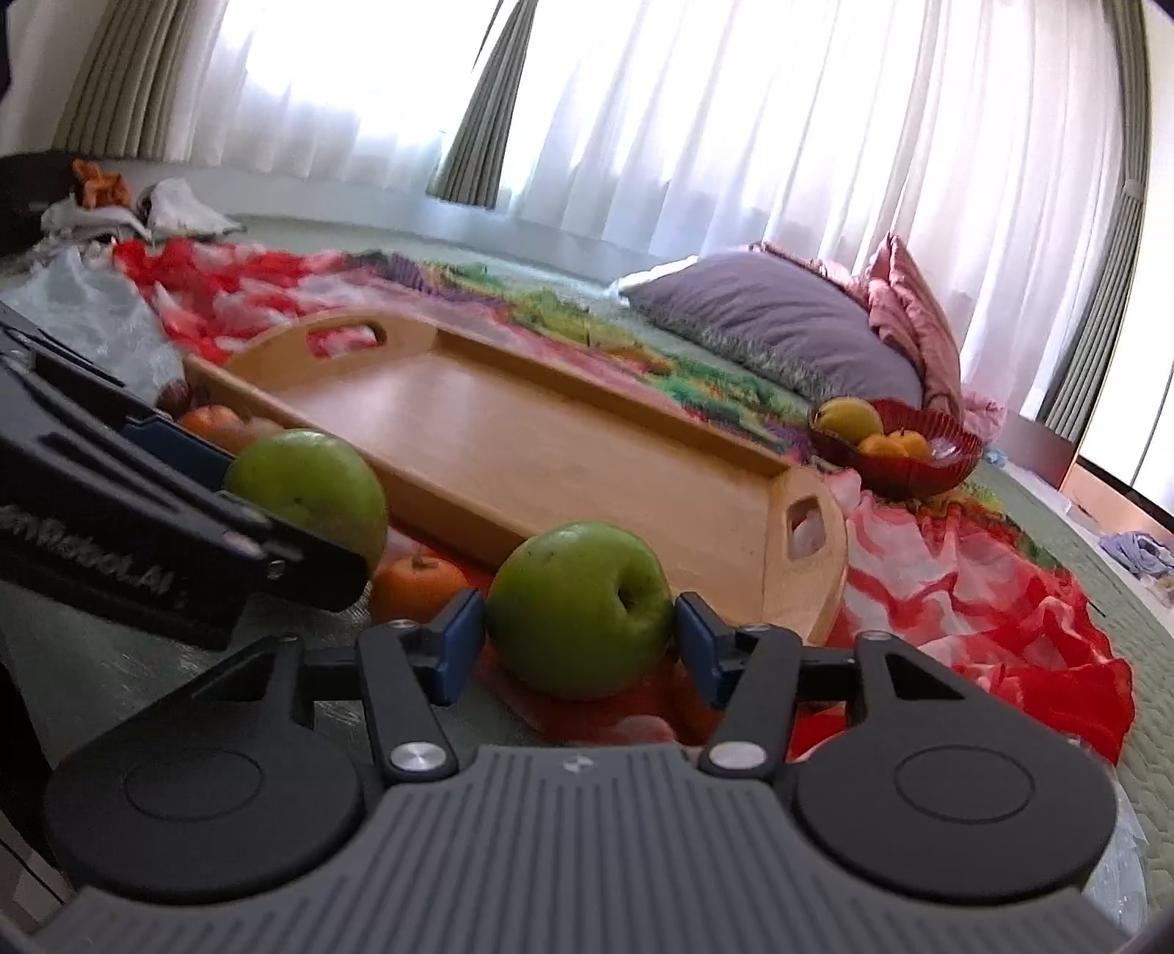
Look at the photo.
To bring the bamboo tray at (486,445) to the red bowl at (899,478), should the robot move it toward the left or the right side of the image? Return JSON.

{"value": "right"}

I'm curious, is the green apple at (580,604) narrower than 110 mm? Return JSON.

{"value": true}

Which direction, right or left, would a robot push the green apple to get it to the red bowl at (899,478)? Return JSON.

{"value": "right"}

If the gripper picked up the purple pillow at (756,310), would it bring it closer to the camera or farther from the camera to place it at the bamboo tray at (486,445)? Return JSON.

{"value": "closer"}

